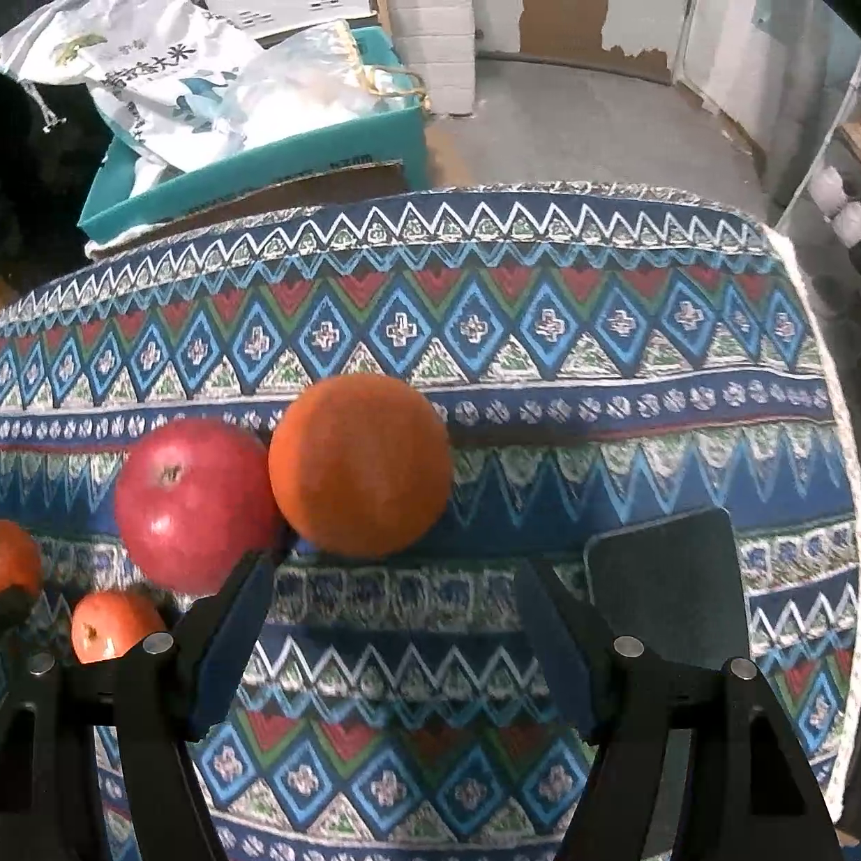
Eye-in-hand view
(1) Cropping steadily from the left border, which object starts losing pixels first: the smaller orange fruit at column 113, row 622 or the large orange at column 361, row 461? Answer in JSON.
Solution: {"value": "the smaller orange fruit"}
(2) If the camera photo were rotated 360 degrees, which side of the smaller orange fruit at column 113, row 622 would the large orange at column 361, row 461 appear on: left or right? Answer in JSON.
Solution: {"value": "right"}
